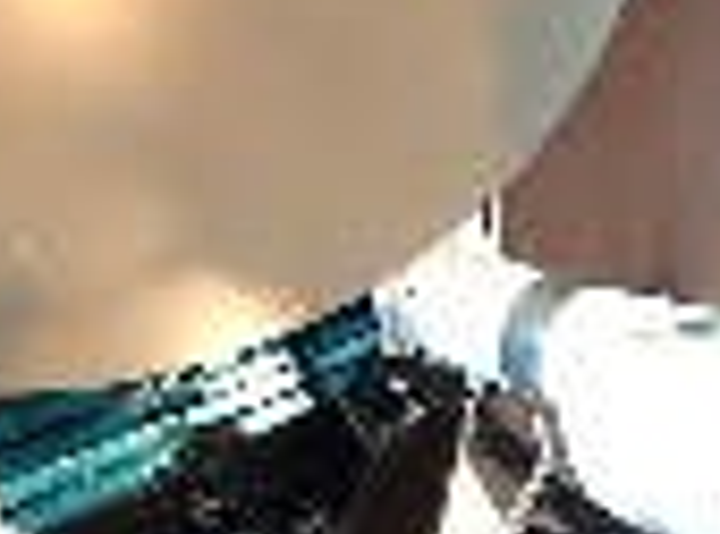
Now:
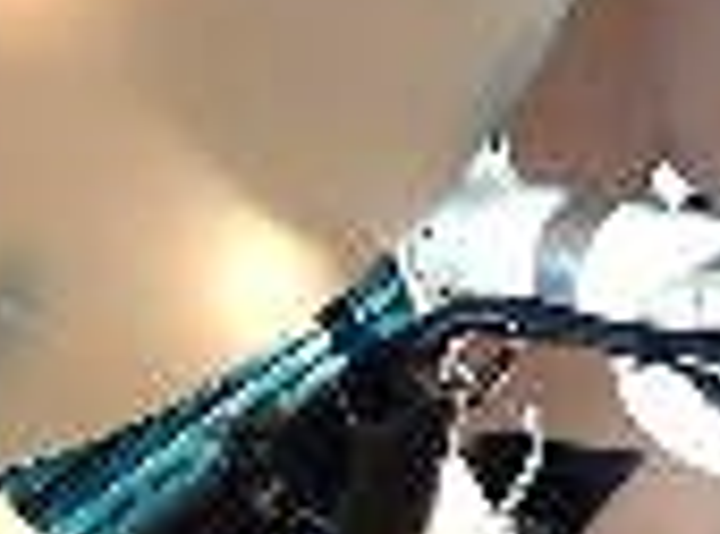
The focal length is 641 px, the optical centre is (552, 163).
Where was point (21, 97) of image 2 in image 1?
[68, 73]
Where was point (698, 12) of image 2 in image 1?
[708, 156]
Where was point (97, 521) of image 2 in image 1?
[33, 494]
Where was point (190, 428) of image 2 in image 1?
[144, 426]
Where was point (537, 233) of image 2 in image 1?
[511, 306]
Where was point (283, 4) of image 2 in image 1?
[306, 50]
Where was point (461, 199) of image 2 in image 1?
[446, 260]
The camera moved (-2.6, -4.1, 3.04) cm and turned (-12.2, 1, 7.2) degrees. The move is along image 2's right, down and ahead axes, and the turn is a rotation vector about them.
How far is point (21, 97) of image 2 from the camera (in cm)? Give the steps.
Match in image 1: (68, 73)
Lens distortion: too large to triangulate
Depth ≈ 22.1 cm
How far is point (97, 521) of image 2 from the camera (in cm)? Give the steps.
Match in image 1: (33, 494)
Lens distortion: too large to triangulate
Depth ≈ 31.7 cm
